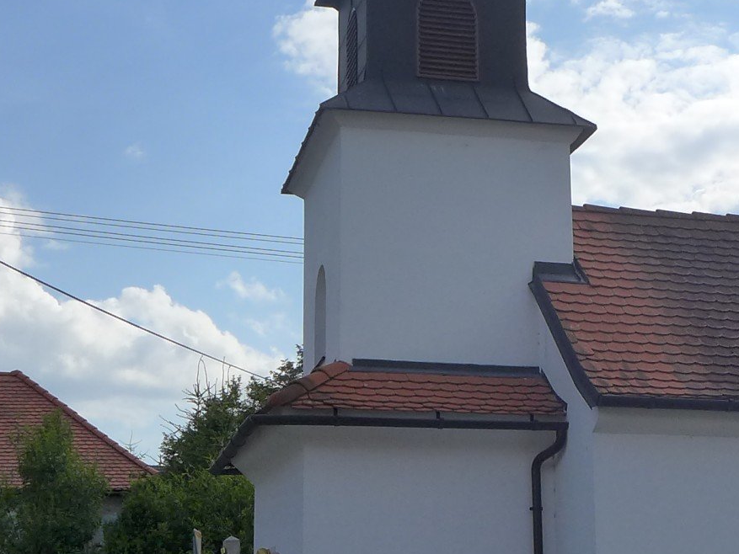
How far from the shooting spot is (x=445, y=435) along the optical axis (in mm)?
13151

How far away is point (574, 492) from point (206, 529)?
17.8m

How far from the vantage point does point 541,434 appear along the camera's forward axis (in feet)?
43.5

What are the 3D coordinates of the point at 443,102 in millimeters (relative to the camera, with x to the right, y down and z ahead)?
(810, -1847, 14995)

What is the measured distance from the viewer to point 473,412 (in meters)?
13.1

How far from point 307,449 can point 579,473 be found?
2438 millimetres

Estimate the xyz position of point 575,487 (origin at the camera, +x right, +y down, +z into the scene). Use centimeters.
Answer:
(187, 192, 1263)

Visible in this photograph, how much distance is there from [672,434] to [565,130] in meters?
3.92

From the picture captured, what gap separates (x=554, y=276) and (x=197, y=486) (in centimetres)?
1791

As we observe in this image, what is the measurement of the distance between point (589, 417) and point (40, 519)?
20015mm

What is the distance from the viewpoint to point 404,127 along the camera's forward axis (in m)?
14.8

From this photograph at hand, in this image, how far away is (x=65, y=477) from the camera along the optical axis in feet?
100

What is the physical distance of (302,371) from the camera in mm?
18238

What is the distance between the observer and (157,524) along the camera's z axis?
2996 cm

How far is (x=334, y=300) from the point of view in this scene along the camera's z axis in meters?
14.7

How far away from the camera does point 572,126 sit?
587 inches

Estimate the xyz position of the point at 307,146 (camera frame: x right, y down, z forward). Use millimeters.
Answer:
(-626, -1443, 16062)
